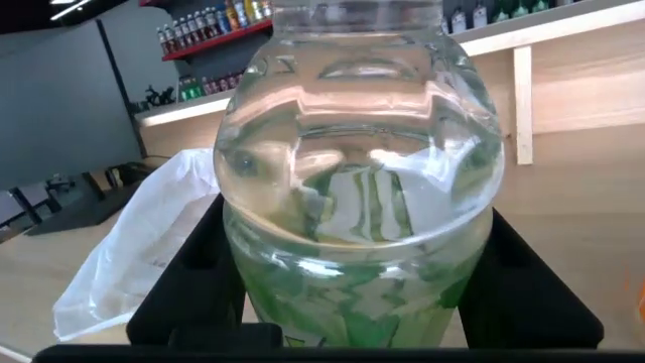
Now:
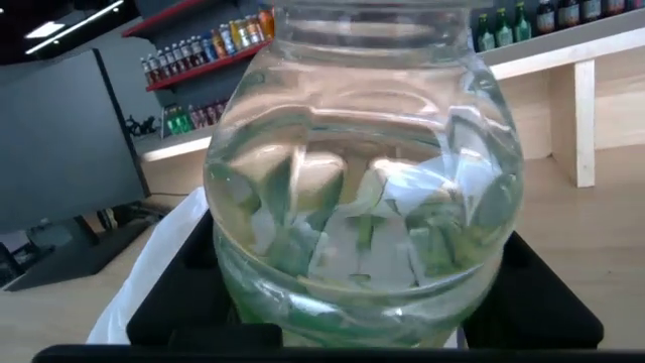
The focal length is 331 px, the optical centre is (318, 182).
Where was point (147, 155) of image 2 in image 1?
[147, 120]
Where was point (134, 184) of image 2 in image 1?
[132, 147]
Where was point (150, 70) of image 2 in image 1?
[166, 40]
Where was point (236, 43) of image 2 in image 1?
[249, 16]
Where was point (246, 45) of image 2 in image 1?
[259, 18]
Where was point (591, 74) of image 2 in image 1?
[528, 59]
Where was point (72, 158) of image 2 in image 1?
[79, 121]
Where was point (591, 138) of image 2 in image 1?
[529, 122]
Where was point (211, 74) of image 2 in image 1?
[224, 46]
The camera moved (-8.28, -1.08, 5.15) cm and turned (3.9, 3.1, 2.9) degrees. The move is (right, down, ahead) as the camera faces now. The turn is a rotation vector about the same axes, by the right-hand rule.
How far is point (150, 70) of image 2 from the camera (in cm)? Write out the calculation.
Match in image 1: (166, 40)
Lens distortion: small
Without the rotation = (166, 40) rotated by (-3.9, -3.1, -2.9) degrees = (142, 71)
Parallax in x = 142 - 150 = -8 px, too small to triangulate
Depth by eye ~ 205.8 cm
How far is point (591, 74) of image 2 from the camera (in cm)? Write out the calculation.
Match in image 1: (528, 59)
Lens distortion: small
Without the rotation = (528, 59) rotated by (-3.9, -3.1, -2.9) degrees = (494, 78)
Parallax in x = 494 - 591 = -97 px
Pixels from centre = 494 - 318 = 176 px
Depth = (focal length * move right - pixels from centre * move ahead) / parallax = (331 * (-8.28) - 176 * 5.15) / (-97) = (-2740.68 - 906.4) / (-97) = -3647.08 / (-97) = 37.6 cm
